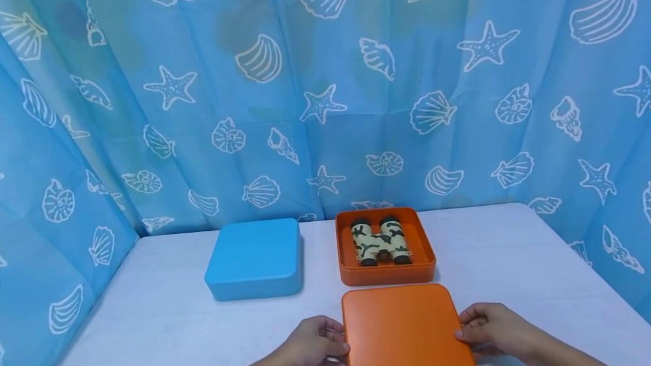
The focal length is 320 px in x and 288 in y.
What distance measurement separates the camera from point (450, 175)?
0.767 metres

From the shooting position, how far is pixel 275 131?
2.242 feet

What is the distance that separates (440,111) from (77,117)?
78.7cm

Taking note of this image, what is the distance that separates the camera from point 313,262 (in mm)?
704

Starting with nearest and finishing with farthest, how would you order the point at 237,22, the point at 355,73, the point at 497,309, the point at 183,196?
1. the point at 497,309
2. the point at 237,22
3. the point at 355,73
4. the point at 183,196

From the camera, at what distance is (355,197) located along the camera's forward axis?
0.802 meters

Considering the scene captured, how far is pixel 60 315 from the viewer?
0.536 m

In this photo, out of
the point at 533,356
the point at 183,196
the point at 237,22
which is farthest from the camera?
the point at 183,196

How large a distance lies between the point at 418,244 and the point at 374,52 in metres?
0.446

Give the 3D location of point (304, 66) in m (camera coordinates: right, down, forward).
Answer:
(-0.040, -0.245, 0.597)

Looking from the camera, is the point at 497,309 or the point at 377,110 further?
the point at 377,110

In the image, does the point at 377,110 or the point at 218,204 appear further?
the point at 218,204

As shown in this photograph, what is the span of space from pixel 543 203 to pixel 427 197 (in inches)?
11.49

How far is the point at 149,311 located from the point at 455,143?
75.1 cm

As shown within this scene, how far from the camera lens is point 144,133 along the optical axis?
687 mm

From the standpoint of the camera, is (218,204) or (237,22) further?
(218,204)

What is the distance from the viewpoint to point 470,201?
831 mm

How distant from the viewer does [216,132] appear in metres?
0.673

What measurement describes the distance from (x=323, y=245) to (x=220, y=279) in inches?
9.63

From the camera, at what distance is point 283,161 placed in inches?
28.92

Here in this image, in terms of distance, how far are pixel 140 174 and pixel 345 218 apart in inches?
20.12

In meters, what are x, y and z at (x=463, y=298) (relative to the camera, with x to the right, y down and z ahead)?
(0.234, 0.218, 0.565)

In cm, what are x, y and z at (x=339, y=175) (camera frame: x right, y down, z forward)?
(3.2, -1.9, 76.3)
